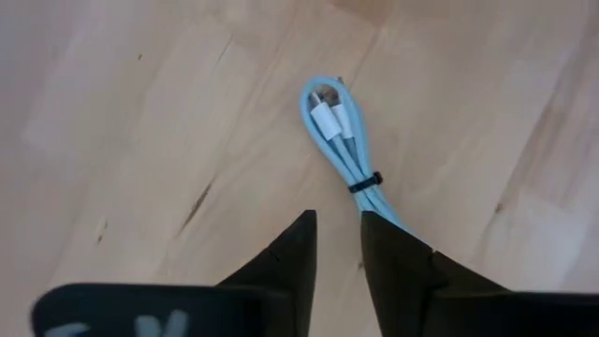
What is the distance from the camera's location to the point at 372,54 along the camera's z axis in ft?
0.514

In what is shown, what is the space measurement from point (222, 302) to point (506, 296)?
3.4 cm

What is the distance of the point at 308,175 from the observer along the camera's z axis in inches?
6.02

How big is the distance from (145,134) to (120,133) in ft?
0.042

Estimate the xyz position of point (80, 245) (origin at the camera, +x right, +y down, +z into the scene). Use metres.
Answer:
(-0.110, 0.037, 0.149)

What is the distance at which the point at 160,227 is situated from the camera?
150 millimetres

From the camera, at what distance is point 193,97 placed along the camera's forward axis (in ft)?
0.506

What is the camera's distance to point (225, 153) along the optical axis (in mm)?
153

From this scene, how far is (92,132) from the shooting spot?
0.152 metres

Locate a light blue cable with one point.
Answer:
(342, 140)

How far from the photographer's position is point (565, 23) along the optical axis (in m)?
0.159

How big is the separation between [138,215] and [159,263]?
1.02 inches

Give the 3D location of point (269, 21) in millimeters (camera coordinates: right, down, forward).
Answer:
(-17, -78, 157)

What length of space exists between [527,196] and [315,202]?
10.9 cm

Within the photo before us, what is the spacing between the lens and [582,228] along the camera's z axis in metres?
0.154
